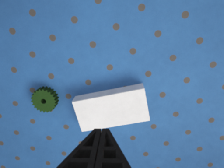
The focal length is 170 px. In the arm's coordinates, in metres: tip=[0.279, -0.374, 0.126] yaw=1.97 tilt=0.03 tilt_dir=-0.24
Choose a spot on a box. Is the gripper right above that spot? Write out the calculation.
Box: pixel (111, 107)
Where the gripper would land: (114, 67)
Gap right in the picture ≈ -0.003 m
Gap up in the picture ≈ -0.056 m
Picture right, in the arm's axes = (cos(yaw), sin(yaw)) = (cos(1.97), sin(1.97)) = (-0.389, 0.921)
Picture up, in the arm's axes = (-sin(yaw), cos(yaw)) = (-0.921, -0.389)
Move = gap right × picture right + gap up × picture up = -0.003 × (-0.389, 0.921) + (-0.056) × (-0.921, -0.389) = (0.053, 0.019) m
Target = tip + move = (0.279, -0.374) + (0.053, 0.019) = (0.332, -0.355) m
Length of the move = √(0.053² + 0.019²) = 0.056 m
Lined up (within 0.02 m)? 0.056 ≥ 0.02, so no
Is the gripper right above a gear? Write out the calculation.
Gear: pixel (46, 95)
Where the gripper would land: (114, 67)
Gap right in the picture ≈ -0.104 m
Gap up in the picture ≈ -0.041 m
Picture right, in the arm's axes = (cos(yaw), sin(yaw)) = (cos(1.97), sin(1.97)) = (-0.389, 0.921)
Picture up, in the arm's axes = (-sin(yaw), cos(yaw)) = (-0.921, -0.389)
Move = gap right × picture right + gap up × picture up = -0.104 × (-0.389, 0.921) + (-0.041) × (-0.921, -0.389) = (0.078, -0.080) m
Target = tip + move = (0.279, -0.374) + (0.078, -0.080) = (0.357, -0.454) m
Length of the move = √(0.078² + (-0.080)²) = 0.112 m
Lined up (within 0.02 m)? 0.112 ≥ 0.02, so no
